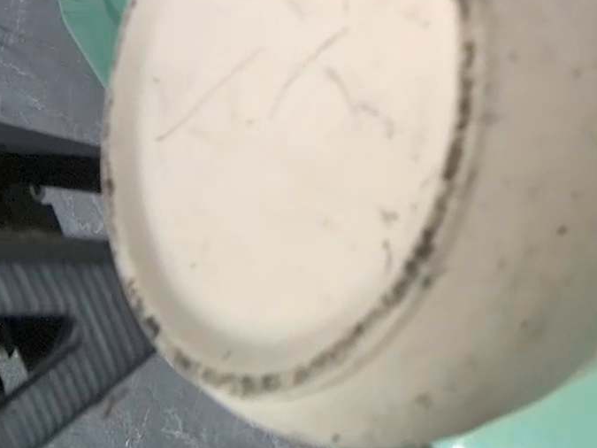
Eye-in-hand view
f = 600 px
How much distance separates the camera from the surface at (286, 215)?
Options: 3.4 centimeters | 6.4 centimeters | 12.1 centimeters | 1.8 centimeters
6.4 centimeters
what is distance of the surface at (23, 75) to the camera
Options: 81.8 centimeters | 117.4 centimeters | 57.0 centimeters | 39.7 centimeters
39.7 centimeters
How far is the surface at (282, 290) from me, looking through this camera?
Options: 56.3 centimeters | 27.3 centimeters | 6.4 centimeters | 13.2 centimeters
6.4 centimeters
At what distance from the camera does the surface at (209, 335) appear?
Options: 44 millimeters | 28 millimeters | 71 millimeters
71 millimeters
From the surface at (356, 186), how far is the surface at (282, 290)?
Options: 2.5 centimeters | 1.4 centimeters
1.4 centimeters
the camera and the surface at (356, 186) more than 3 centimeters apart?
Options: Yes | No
Yes
